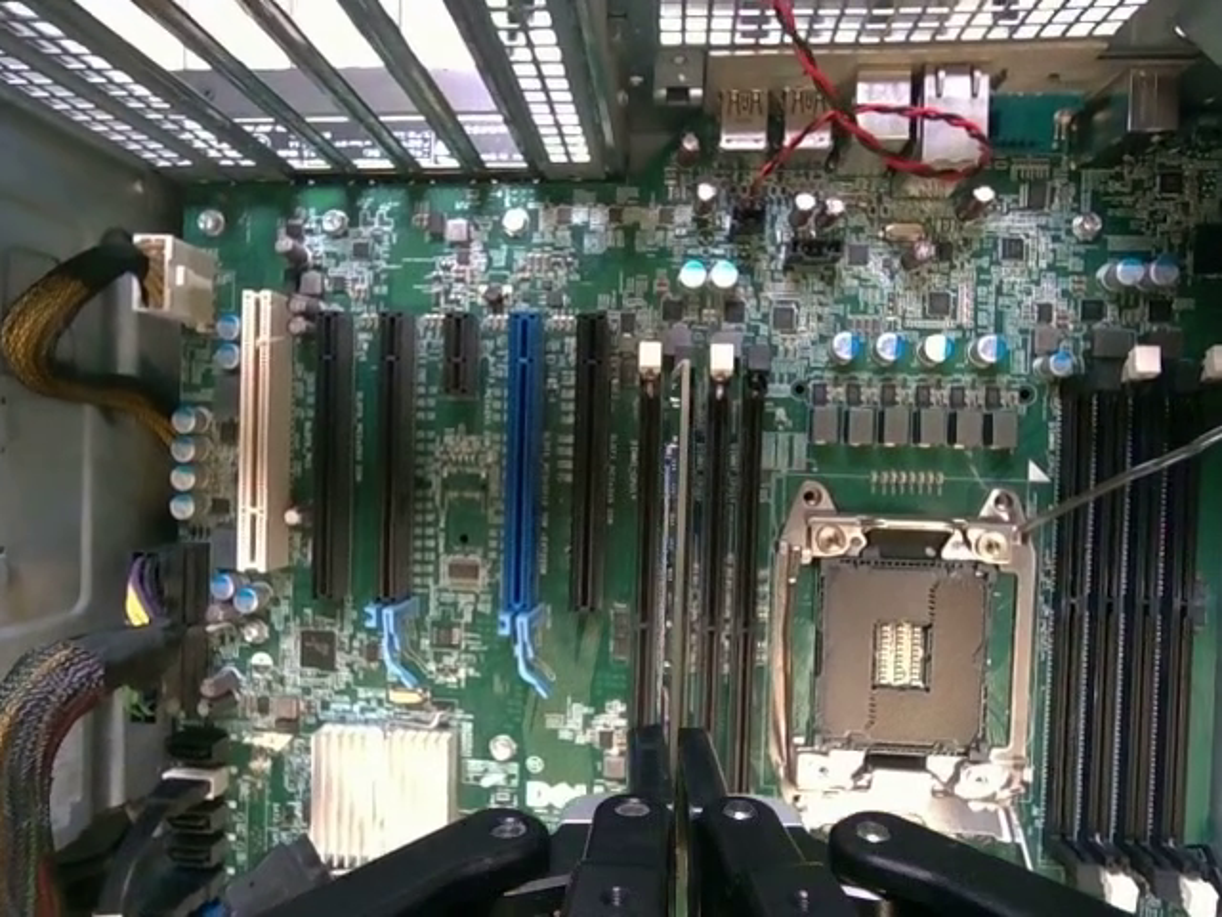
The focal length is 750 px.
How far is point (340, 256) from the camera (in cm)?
24.1
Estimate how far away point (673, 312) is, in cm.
23.3
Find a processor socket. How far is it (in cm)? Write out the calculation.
Position in the image: (898, 650)
Edge pixels: (770, 655), (1033, 666)
Apparent size = sqrt((1033 - 770)**2 + (666 - 655)**2) = 263 px
Real size ~ 7.9 cm
Depth = focal length * real size / apparent size = 750 * 7.9 / 263 = 22.5 cm
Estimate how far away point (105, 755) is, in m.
0.231
